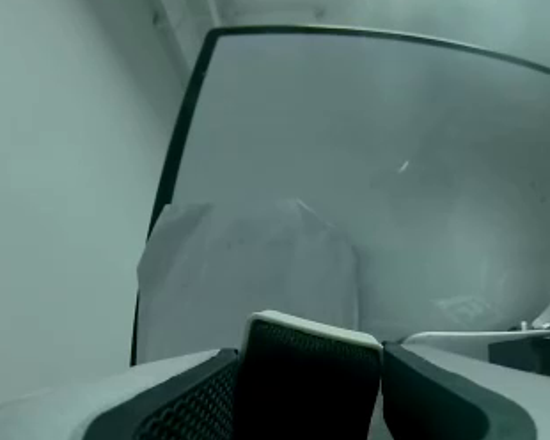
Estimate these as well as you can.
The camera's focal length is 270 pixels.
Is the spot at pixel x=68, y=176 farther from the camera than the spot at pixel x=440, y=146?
yes

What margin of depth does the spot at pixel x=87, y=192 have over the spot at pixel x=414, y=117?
1.157 meters

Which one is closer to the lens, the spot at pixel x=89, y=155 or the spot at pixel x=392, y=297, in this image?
the spot at pixel x=392, y=297

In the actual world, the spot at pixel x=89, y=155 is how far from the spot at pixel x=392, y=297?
1.821 meters

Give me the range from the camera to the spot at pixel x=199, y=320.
0.239 meters

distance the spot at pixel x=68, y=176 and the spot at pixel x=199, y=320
1.575 meters

